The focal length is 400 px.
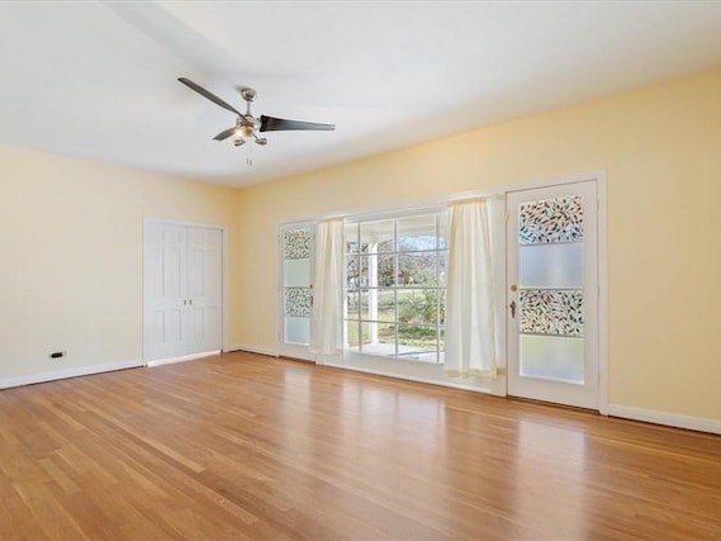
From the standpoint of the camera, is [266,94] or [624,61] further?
[266,94]

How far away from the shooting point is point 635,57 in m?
2.78

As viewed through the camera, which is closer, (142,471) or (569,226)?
(142,471)

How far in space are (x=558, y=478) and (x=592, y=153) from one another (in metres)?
2.73

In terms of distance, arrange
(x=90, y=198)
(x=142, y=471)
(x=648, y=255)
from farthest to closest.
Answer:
1. (x=90, y=198)
2. (x=648, y=255)
3. (x=142, y=471)

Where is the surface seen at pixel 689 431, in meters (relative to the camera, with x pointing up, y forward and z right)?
(-1.25, 2.96, 2.56)

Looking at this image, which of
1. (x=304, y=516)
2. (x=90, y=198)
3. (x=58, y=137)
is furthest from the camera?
(x=90, y=198)

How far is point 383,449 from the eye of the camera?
2.80 m

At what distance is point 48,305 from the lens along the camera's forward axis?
499cm

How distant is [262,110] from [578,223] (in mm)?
3107

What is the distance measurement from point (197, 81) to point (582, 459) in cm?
395

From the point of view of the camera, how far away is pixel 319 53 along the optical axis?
9.14ft

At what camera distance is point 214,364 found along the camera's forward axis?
19.2 ft

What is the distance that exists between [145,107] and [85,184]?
2361 millimetres

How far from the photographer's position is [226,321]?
6847 millimetres

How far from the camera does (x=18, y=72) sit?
10.1 ft

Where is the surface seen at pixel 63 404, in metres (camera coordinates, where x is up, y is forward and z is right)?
(-1.31, 3.99, -2.88)

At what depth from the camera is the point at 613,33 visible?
250 centimetres

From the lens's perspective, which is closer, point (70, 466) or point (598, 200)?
point (70, 466)

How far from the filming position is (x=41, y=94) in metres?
3.44

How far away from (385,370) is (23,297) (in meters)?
4.37

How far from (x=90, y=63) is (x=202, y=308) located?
4.24 meters

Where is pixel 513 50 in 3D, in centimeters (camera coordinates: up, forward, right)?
(152, 268, 106)
